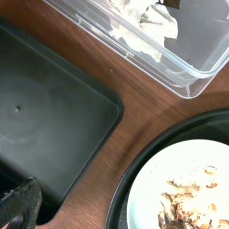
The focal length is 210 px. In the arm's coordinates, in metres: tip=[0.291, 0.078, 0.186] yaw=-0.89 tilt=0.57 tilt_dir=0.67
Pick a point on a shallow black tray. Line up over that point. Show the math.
Shallow black tray: pixel (22, 108)
Where the gripper would land: (140, 155)
Gap right in the image ≈ -0.167 m
Gap up in the image ≈ 0.062 m
Image right, in the arm's axes = (cos(yaw), sin(yaw)) = (cos(-0.89), sin(-0.89)) = (0.629, -0.777)
Image up, in the arm's axes = (-sin(yaw), cos(yaw)) = (0.777, 0.629)
Move = gap right × image right + gap up × image up = -0.167 × (0.629, -0.777) + 0.062 × (0.777, 0.629) = (-0.057, 0.169) m
Target = tip + move = (0.291, 0.078) + (-0.057, 0.169) = (0.234, 0.247) m
Distance to move = √((-0.057)² + 0.169²) = 0.178 m
Lined up to begin with (within 0.02 m)? 0.178 ≥ 0.02, so no
